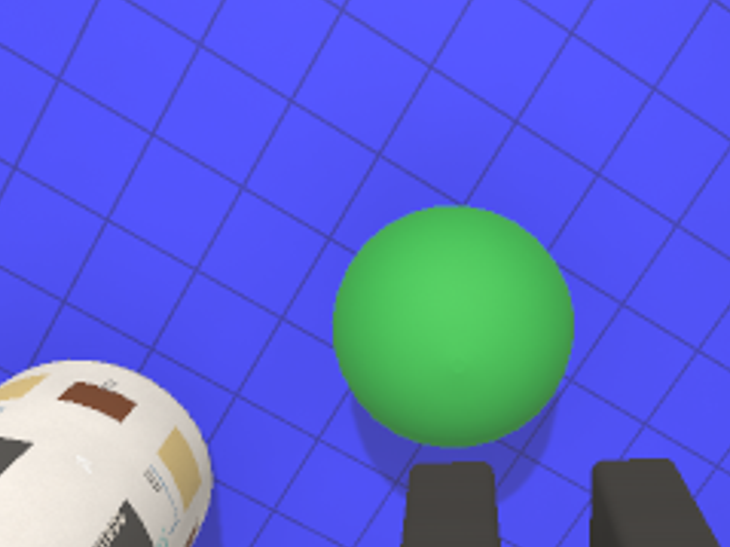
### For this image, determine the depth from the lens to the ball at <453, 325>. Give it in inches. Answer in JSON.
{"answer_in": 7.0}

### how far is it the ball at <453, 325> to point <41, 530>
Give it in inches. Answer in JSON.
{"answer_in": 3.4}

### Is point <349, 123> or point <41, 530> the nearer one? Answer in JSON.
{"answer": "point <41, 530>"}

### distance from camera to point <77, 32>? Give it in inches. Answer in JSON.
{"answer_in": 8.9}

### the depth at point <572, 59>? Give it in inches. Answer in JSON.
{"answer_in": 8.6}

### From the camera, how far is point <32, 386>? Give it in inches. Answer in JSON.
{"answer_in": 8.7}

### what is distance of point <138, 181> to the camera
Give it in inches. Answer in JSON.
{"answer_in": 9.1}

